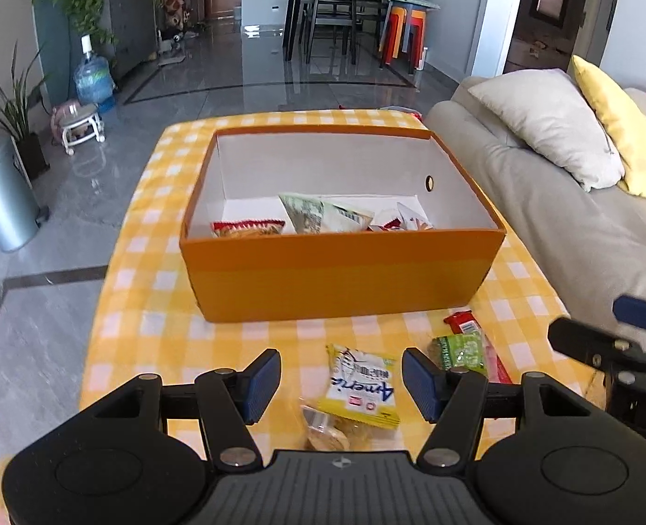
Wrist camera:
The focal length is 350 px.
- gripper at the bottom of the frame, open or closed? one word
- Open
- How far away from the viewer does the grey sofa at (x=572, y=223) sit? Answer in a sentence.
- I'd say 20.8 inches.
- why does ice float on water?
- Ice is less dense than liquid water.
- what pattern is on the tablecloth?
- yellow and white checks
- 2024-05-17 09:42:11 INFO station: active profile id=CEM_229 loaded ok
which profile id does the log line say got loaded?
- CEM_229
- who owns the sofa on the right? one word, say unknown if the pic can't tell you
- Unknown
